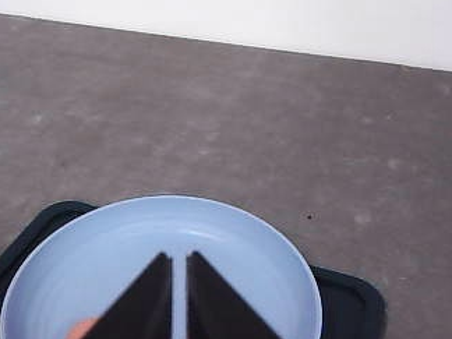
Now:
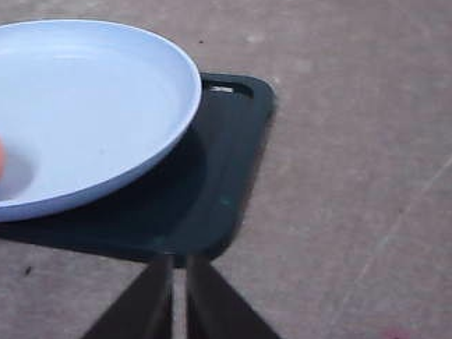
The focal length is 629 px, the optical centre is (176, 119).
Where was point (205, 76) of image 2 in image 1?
[318, 273]
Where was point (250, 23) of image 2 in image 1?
[356, 197]
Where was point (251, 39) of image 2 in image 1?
[359, 220]
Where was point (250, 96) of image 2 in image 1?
[362, 306]
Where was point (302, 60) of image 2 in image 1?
[408, 256]
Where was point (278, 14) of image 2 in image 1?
[383, 188]
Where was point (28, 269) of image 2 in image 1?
out of view
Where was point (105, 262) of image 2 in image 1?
out of view
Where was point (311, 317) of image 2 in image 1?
out of view
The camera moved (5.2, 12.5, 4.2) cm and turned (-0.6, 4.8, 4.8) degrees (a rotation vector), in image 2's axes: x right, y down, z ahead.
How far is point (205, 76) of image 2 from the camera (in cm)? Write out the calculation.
In image 1: (318, 273)
Lens distortion: small
With the camera's turn undone = (318, 273) rotated by (0.6, -4.8, -4.8) degrees = (275, 254)
Disparity in y = 254 − 76 = 178 px
Pixels from centre = 254 − 119 = 135 px
Depth = (focal length × move down − pixels from centre × move ahead) ÷ disparity = (629 × 12.5 − 135 × 4.2) ÷ 178 = (7862.5 − 567) ÷ 178 = 7295.5 ÷ 178 = 41.0 cm
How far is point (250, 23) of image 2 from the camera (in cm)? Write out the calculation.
In image 1: (356, 197)
Lens distortion: small
With the camera's turn undone = (356, 197) rotated by (0.6, -4.8, -4.8) degrees = (306, 176)
Disparity in y = 176 − 23 = 153 px
Pixels from centre = 176 − 119 = 57 px
Depth = (focal length × move down − pixels from centre × move ahead) ÷ disparity = (629 × 12.5 − 57 × 4.2) ÷ 153 = (7862.5 − 239.4) ÷ 153 = 7623.1 ÷ 153 = 49.8 cm
